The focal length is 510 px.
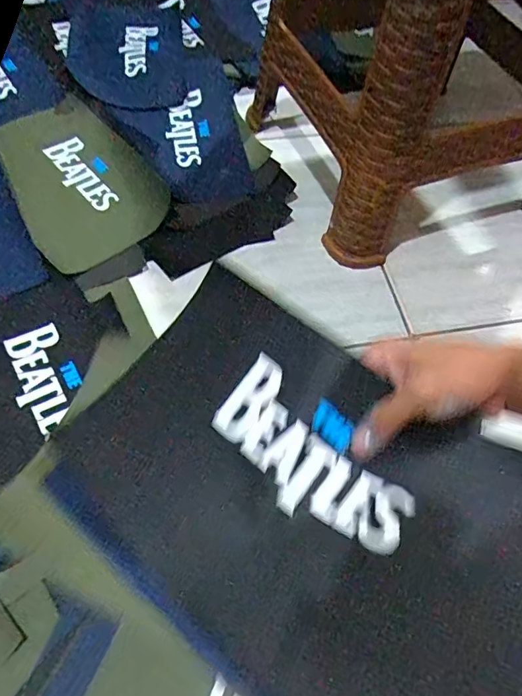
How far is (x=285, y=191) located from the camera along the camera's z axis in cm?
75.6

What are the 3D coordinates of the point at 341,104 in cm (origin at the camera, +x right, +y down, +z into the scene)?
(9.5, -28.6, 59.9)

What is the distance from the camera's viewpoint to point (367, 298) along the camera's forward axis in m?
0.676

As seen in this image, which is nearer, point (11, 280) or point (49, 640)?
point (49, 640)

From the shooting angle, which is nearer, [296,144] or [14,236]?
[14,236]

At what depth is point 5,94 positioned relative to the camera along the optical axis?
864 mm

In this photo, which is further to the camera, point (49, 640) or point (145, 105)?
point (145, 105)

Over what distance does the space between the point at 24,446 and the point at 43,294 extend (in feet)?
0.634

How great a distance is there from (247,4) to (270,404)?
0.968 m

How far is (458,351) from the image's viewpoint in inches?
13.47

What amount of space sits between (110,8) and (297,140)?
1.635 ft

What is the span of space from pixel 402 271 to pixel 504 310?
143mm

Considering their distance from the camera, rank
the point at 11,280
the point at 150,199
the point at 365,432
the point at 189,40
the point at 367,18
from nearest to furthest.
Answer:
1. the point at 365,432
2. the point at 367,18
3. the point at 11,280
4. the point at 150,199
5. the point at 189,40

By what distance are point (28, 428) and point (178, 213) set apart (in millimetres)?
356

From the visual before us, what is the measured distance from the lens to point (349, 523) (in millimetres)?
313

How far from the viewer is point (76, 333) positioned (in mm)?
614

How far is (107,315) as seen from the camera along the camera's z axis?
0.622 meters

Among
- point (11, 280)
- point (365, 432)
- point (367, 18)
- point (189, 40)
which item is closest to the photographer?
point (365, 432)

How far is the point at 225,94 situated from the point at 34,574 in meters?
0.767

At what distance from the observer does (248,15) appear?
1018 mm

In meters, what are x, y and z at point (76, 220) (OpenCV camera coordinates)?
(-0.258, -0.178, 0.724)

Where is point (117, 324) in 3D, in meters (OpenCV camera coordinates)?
(-0.171, -0.028, 0.617)

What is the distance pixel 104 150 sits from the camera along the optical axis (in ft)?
2.578
